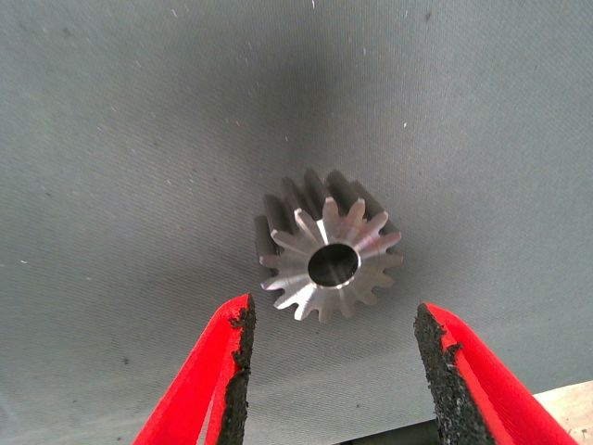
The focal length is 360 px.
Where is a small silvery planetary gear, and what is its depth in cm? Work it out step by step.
Pixel: (326, 240)
Edge pixels: (257, 250), (401, 239)
Size in the image = √((401 - 257)² + (250 - 239)²) = 144 px
Actual size ≈ 4.2 cm
Depth = focal length · actual size / size in the image = 360 · 4.2 / 144 = 10.5 cm
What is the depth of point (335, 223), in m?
0.095
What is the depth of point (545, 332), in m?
0.177
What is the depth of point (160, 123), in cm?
10.0
